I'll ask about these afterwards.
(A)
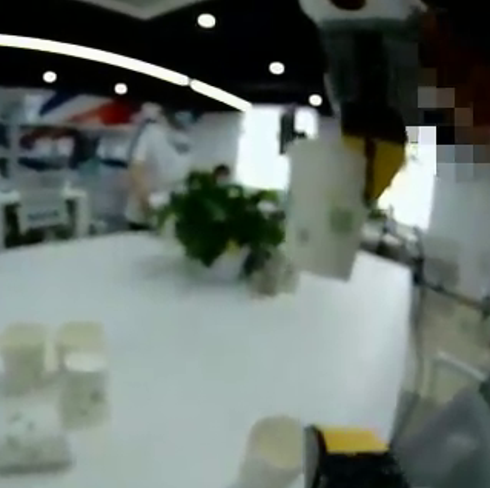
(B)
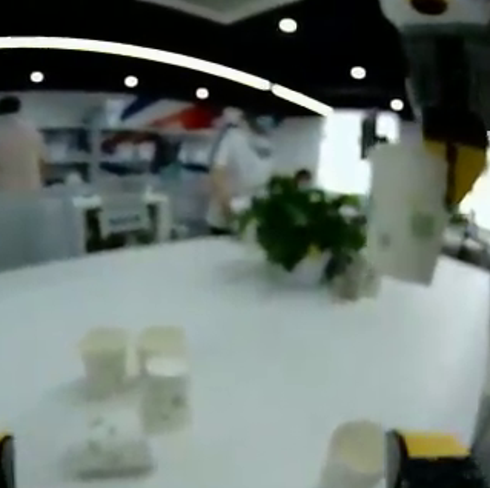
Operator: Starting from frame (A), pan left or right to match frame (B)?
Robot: left
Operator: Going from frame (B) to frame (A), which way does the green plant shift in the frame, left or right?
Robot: left
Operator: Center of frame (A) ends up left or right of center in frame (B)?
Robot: right
